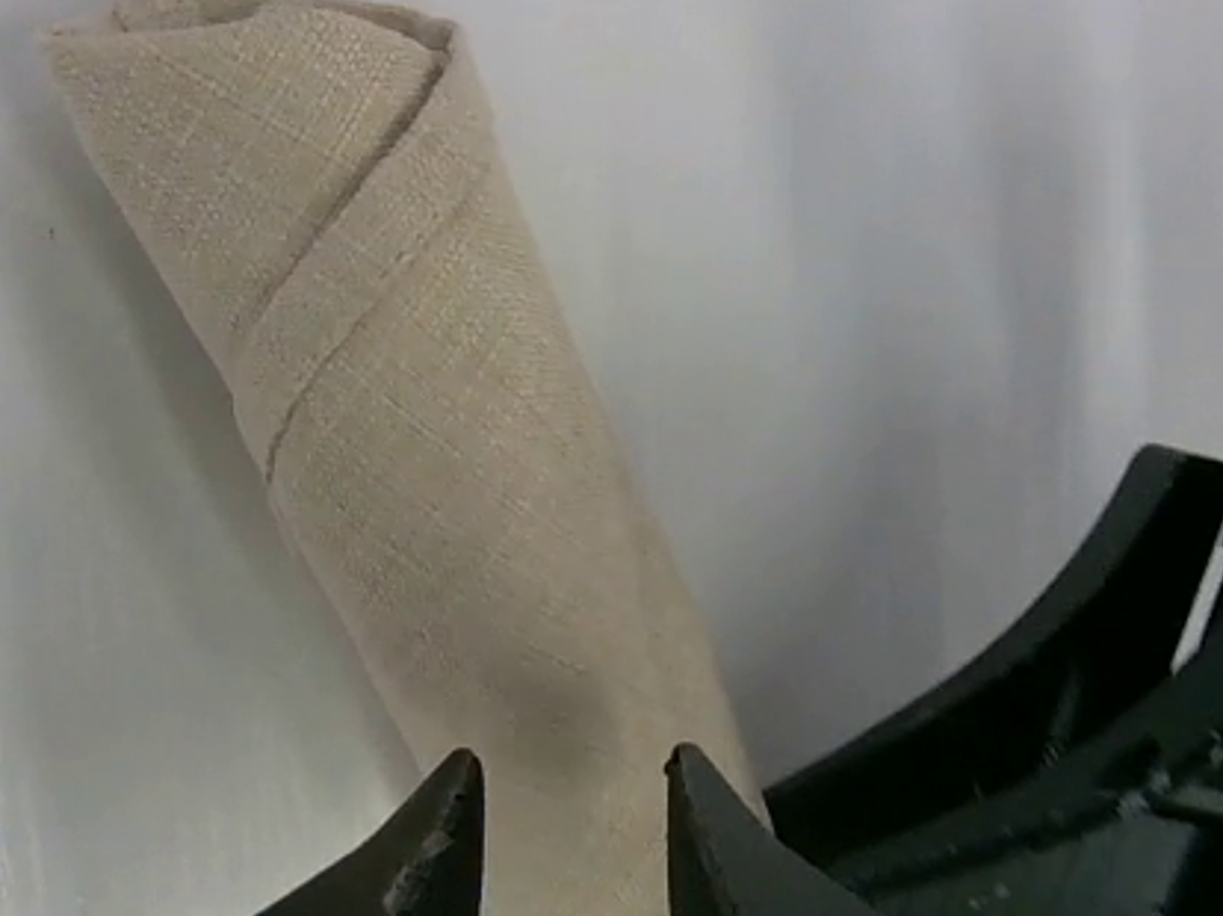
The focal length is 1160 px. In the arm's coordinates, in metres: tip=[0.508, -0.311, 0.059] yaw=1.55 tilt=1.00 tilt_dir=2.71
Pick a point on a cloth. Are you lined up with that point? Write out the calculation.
Cloth: at (296, 152)
Where the gripper would land, going straight down: (504, 755)
Error right in the picture ≈ -0.031 m
Error up in the picture ≈ 0.078 m
Picture right, in the arm's axes = (cos(yaw), sin(yaw)) = (cos(1.55), sin(1.55)) = (0.021, 1.000)
Picture up, in the arm's axes = (-sin(yaw), cos(yaw)) = (-1.000, 0.021)
Move = error right · picture right + error up · picture up = -0.031 · (0.021, 1.000) + 0.078 · (-1.000, 0.021) = (-0.079, -0.029) m
Target = tip + move = (0.508, -0.311) + (-0.079, -0.029) = (0.429, -0.340) m
Length of the move = √((-0.079)² + (-0.029)²) = 0.084 m
Lined up (within 0.02 m)? 0.084 ≥ 0.02, so no
